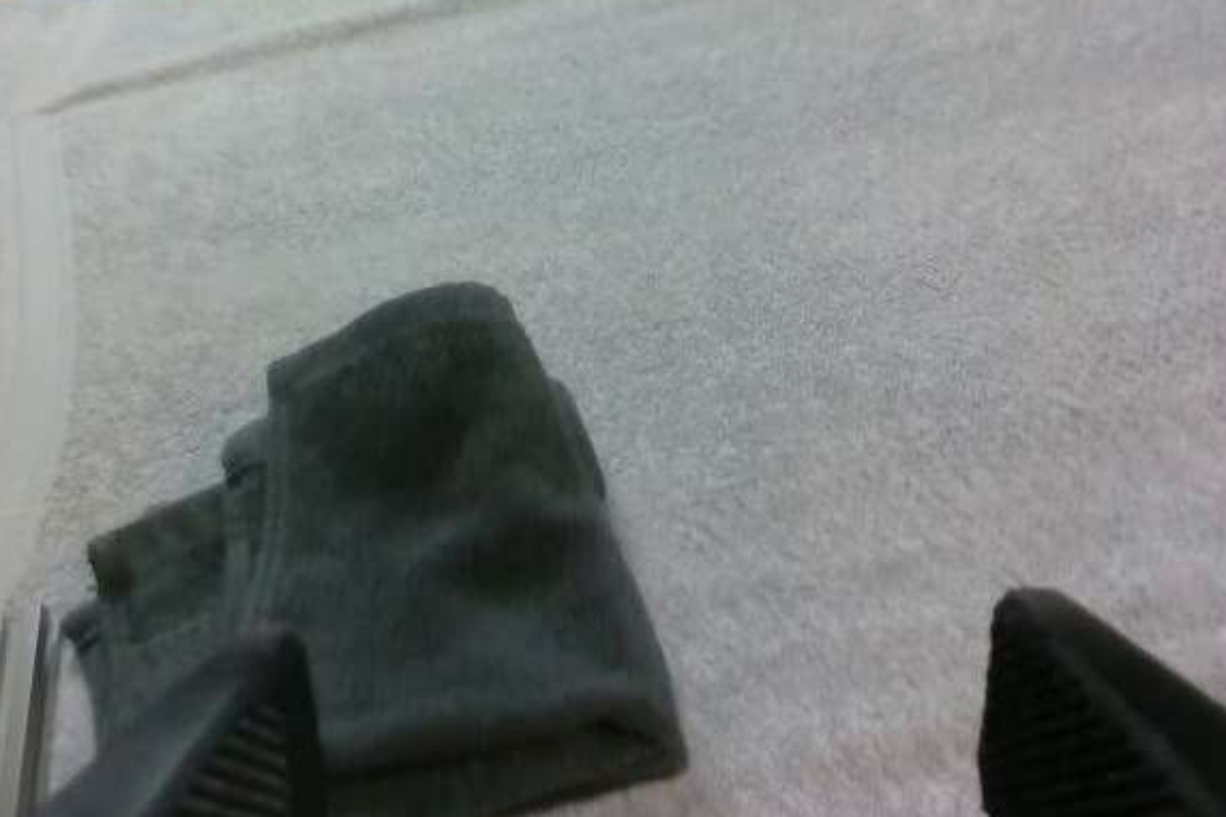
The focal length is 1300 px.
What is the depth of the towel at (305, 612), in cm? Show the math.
Actual span ≈ 17.1 cm
Edge pixels: (90, 684), (604, 513)
Span in pixels = √((604 - 90)² + (684 - 513)²) = 542 px
Distance from the camera = focal length · actual span / span in pixels = 1300 · 17.1 / 542 = 41.0 cm
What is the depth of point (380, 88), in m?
0.61
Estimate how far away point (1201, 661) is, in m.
0.38
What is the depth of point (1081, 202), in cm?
50.8
